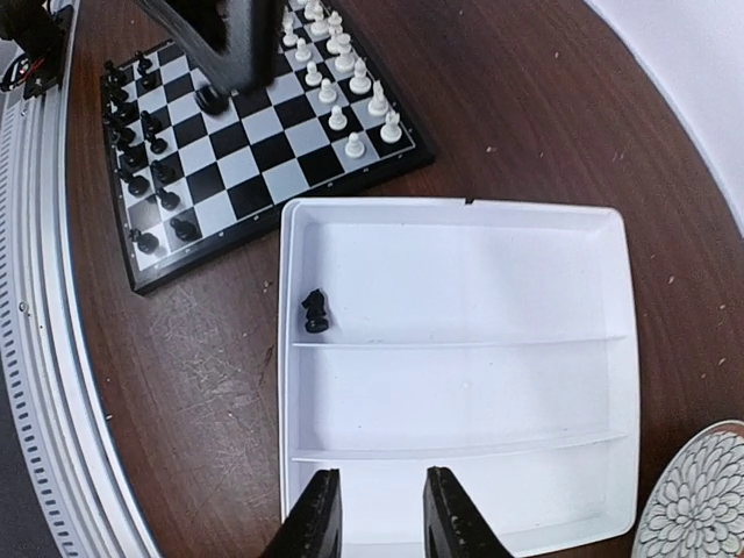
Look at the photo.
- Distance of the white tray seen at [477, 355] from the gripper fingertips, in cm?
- about 21.6 cm
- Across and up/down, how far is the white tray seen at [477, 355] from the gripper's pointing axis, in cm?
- right 7.5 cm, down 8.7 cm
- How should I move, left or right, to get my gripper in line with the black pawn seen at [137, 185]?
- left
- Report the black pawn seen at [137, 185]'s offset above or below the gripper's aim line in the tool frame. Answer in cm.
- up 4.1 cm
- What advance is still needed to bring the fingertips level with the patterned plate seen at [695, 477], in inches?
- about 4.0 in
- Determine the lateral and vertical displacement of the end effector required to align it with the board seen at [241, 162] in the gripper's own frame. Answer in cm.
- left 11.9 cm, up 5.0 cm
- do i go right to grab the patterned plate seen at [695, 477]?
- yes
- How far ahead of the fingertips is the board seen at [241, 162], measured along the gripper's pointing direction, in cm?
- about 26.3 cm
